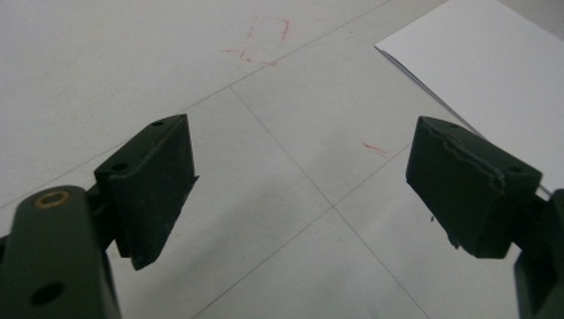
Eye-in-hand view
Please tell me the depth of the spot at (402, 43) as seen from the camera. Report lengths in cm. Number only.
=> 19.1
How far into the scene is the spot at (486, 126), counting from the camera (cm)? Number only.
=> 16.4
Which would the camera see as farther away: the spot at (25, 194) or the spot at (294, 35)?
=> spot at (294, 35)
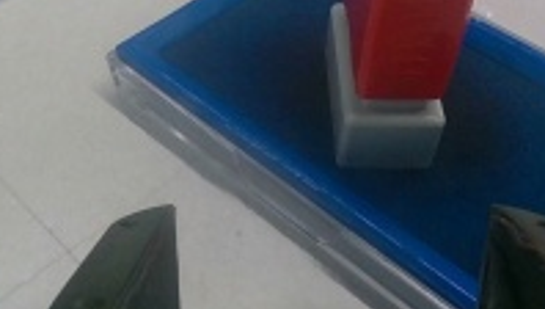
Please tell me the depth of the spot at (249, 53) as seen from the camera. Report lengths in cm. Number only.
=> 17.2
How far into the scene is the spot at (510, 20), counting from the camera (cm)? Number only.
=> 20.8
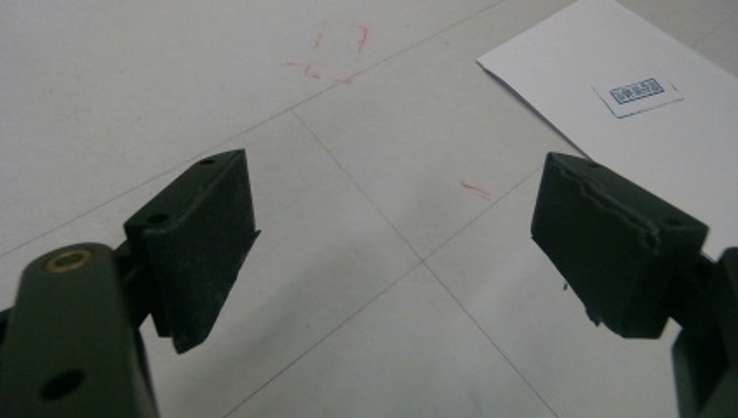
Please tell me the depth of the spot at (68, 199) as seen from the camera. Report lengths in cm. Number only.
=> 14.1
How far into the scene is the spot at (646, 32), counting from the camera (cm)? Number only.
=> 21.3
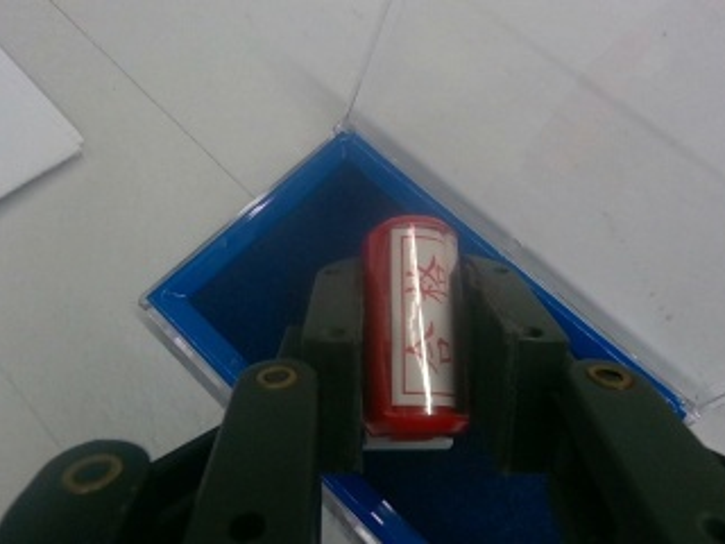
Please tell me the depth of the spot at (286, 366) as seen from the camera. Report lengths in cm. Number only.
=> 7.4
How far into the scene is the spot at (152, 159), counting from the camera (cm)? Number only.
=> 17.2
